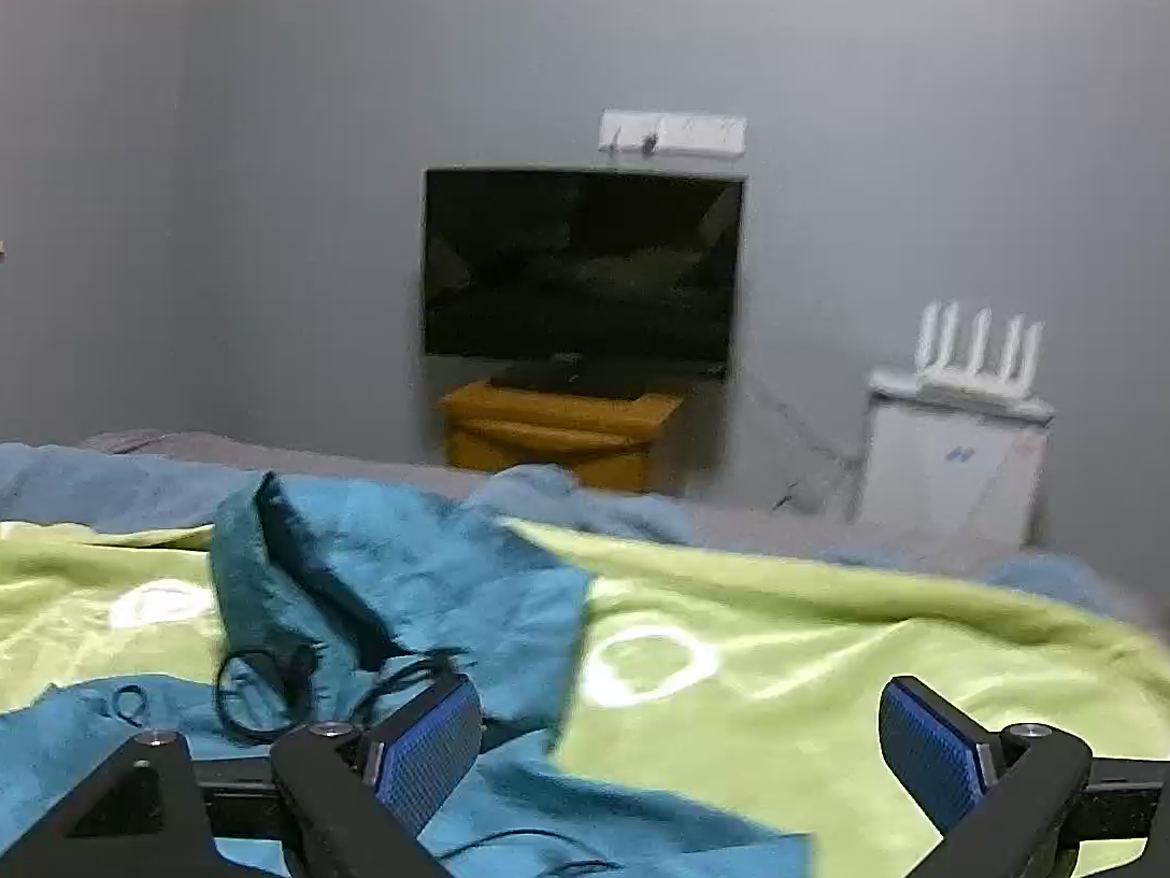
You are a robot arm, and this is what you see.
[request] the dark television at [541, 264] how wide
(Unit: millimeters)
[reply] 455
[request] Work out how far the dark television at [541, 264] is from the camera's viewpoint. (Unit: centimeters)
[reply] 182.3
